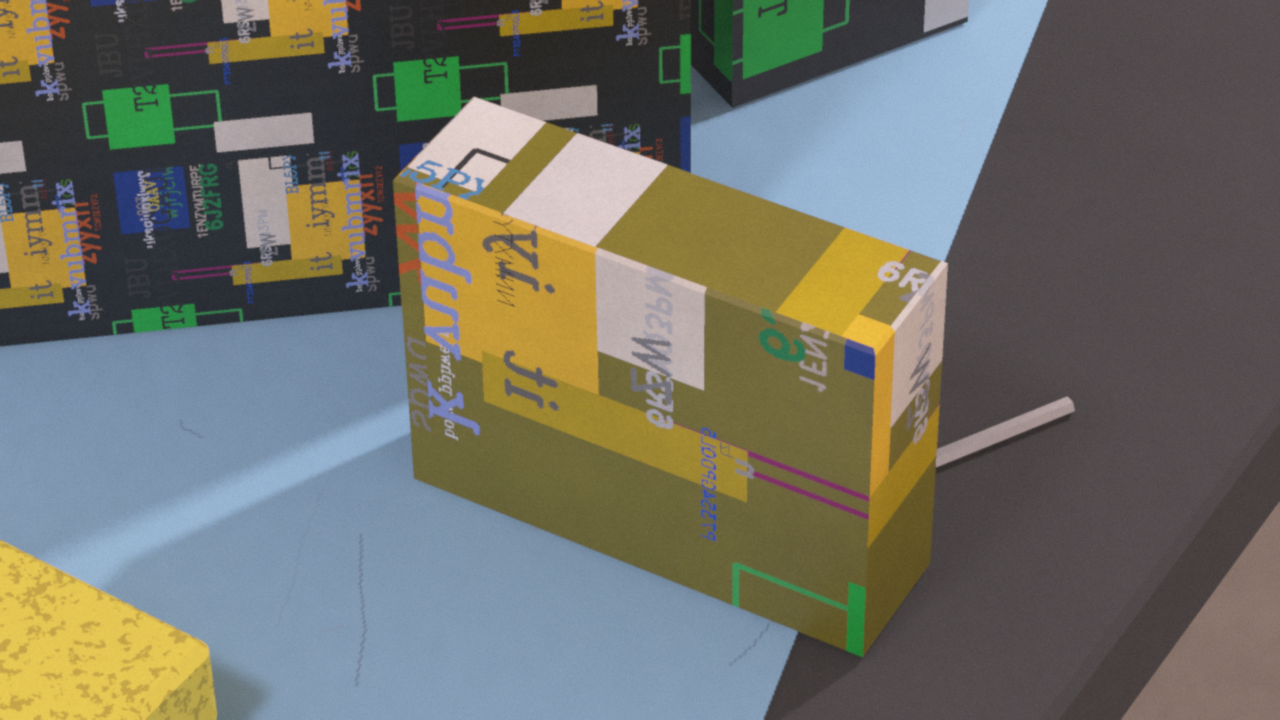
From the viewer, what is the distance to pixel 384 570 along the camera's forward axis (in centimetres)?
67.0

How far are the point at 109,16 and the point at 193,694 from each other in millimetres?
126

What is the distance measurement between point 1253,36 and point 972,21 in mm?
58

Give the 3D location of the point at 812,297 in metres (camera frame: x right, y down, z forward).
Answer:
(0.028, -0.010, 0.614)

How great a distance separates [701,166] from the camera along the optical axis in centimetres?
75.3

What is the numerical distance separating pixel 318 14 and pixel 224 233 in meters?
0.053

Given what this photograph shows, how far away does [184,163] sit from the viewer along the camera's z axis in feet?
2.268

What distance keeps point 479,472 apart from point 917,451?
8.3 cm

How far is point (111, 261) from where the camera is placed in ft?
2.310

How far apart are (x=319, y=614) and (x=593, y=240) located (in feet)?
0.290

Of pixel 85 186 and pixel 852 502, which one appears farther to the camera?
pixel 85 186

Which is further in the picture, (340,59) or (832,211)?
(832,211)

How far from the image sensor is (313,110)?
0.687m

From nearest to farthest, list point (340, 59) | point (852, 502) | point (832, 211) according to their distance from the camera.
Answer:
point (852, 502) → point (340, 59) → point (832, 211)

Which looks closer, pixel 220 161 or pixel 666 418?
pixel 666 418

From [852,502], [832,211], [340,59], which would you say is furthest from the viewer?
[832,211]

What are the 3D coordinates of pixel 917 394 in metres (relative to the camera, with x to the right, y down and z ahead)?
(0.046, 0.006, 0.630)

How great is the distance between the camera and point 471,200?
0.634 metres

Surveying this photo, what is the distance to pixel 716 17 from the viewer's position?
75.7 cm

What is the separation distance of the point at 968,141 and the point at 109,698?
232 millimetres

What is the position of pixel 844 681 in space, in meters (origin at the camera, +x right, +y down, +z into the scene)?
(0.035, 0.055, 0.650)

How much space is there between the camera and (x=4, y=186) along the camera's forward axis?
2.260 feet

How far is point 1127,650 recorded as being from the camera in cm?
66.7
